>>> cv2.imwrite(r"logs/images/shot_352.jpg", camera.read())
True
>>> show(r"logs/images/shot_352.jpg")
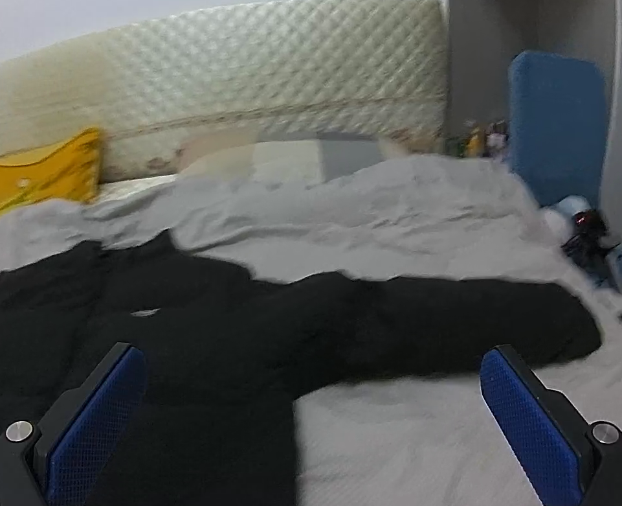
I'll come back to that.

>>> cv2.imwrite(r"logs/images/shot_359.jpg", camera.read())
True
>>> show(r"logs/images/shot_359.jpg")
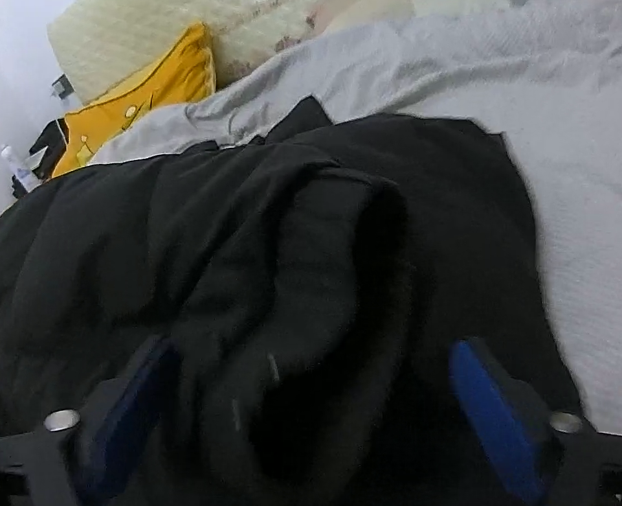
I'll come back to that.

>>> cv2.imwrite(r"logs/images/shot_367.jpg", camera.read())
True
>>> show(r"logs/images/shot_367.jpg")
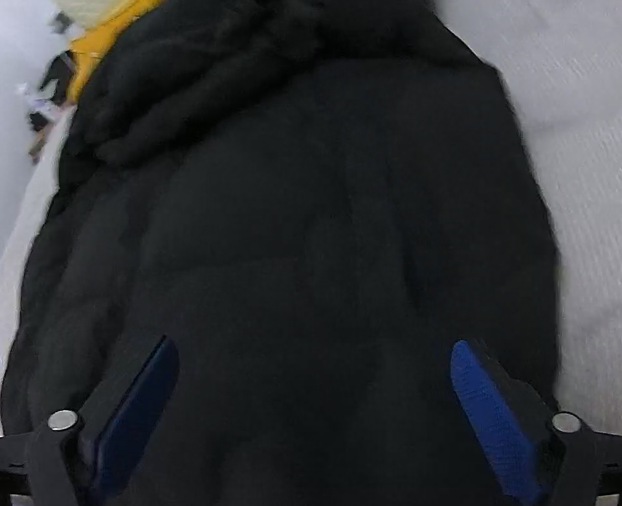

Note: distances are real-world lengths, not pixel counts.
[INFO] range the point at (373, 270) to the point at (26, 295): 18 inches
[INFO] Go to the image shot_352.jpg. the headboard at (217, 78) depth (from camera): 45 inches
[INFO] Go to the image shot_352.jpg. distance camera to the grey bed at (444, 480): 13 inches
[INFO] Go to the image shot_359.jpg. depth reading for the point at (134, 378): 3 inches
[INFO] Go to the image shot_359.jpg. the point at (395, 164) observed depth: 7 inches
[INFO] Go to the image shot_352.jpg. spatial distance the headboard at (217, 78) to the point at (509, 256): 39 inches
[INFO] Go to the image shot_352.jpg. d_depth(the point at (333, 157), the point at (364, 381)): 21 inches
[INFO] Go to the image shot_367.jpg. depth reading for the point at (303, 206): 9 inches
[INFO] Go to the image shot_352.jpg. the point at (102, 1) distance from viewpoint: 40 inches
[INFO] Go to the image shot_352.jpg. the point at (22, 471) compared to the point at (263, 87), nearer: The point at (22, 471)
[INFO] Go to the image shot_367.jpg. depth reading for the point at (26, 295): 17 inches
